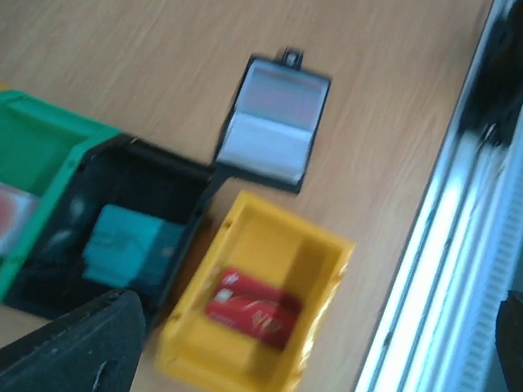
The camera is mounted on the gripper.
Left or right: which direction should I push the teal credit card at (129, 248) to close its gap with the photo's centre line?
right
If a printed copy of the photo were rotated by 180 degrees twice, where would the teal credit card at (129, 248) be, left or right?
left
